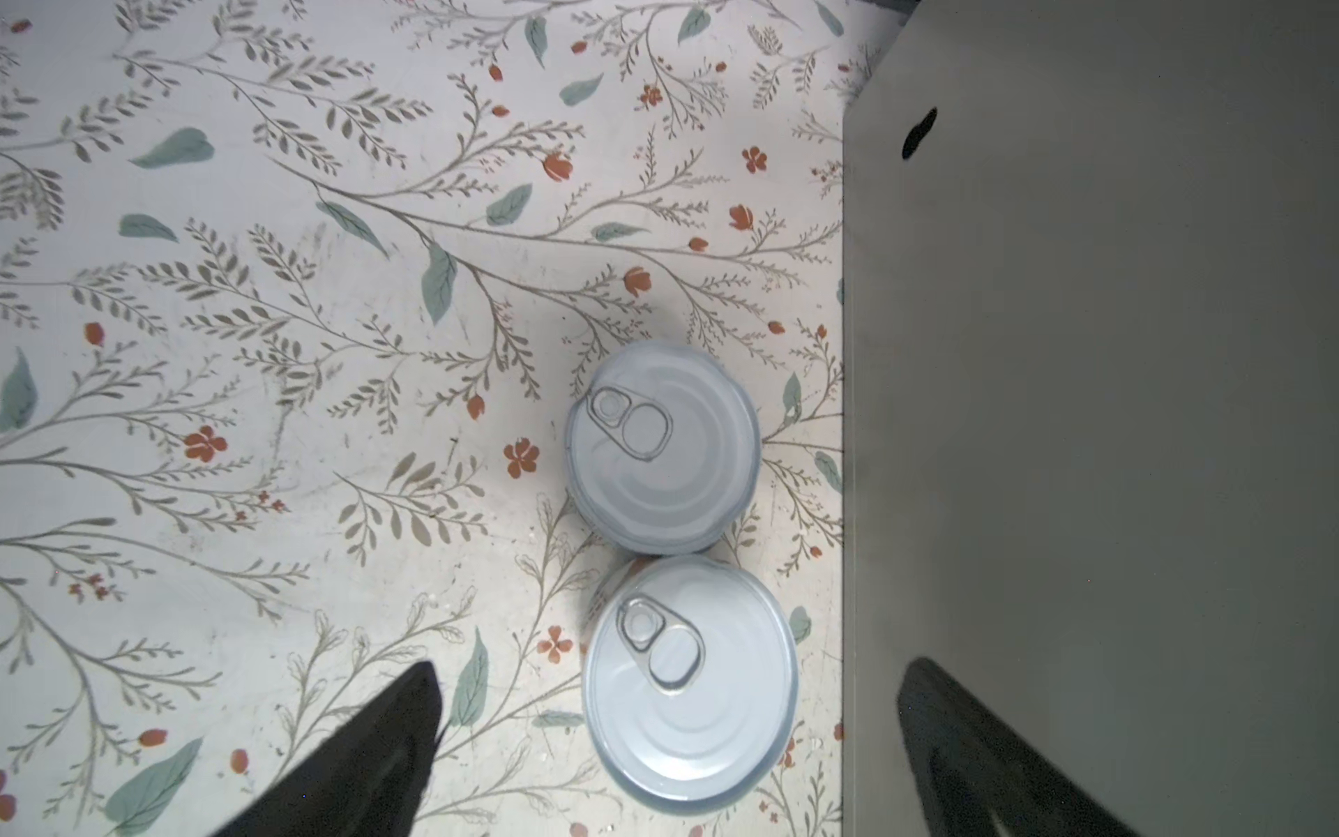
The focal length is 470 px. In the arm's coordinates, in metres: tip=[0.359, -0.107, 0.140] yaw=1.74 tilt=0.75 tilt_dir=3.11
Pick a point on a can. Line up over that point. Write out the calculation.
Can: at (662, 460)
Spot straight below the gripper: (627, 637)
Gap right in the image ≈ 0.012 m
Gap up in the image ≈ 0.056 m
Image right, in the arm's axes = (cos(yaw), sin(yaw)) = (cos(1.74), sin(1.74)) = (-0.168, 0.986)
Image up, in the arm's axes = (-sin(yaw), cos(yaw)) = (-0.986, -0.168)
Move = gap right × image right + gap up × image up = 0.012 × (-0.168, 0.986) + 0.056 × (-0.986, -0.168) = (-0.057, 0.002) m
Goal = tip + move = (0.359, -0.107) + (-0.057, 0.002) = (0.302, -0.105) m
Distance to move = √((-0.057)² + 0.002²) = 0.057 m
Lined up before the move (within 0.02 m)? 0.057 ≥ 0.02, so no
